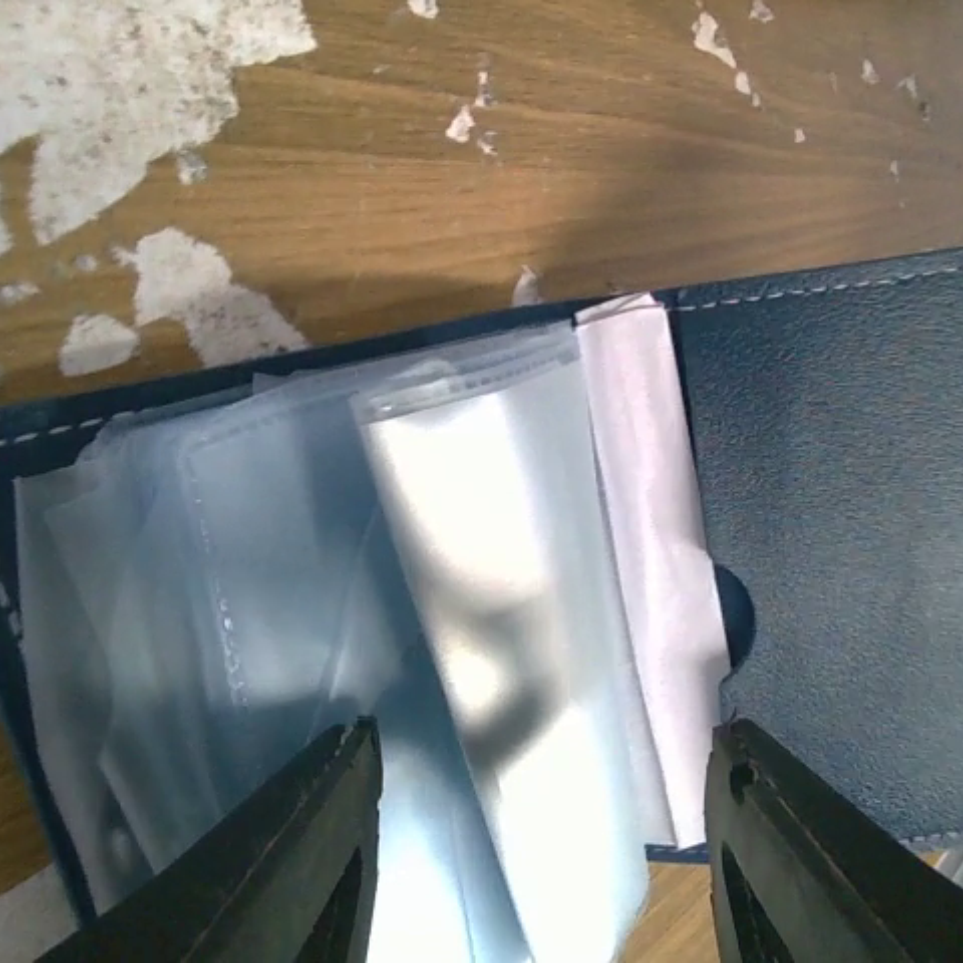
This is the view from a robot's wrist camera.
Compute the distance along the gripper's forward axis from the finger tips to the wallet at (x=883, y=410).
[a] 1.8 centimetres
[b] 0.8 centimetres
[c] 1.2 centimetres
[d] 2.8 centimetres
[d]
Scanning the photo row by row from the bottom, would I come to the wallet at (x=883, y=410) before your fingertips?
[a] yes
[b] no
[b]
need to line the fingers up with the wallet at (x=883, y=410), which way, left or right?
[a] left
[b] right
[b]
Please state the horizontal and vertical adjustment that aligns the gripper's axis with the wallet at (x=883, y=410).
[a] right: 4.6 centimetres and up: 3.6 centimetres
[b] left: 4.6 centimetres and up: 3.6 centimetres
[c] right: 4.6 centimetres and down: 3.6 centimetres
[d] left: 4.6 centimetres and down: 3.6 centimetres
[a]
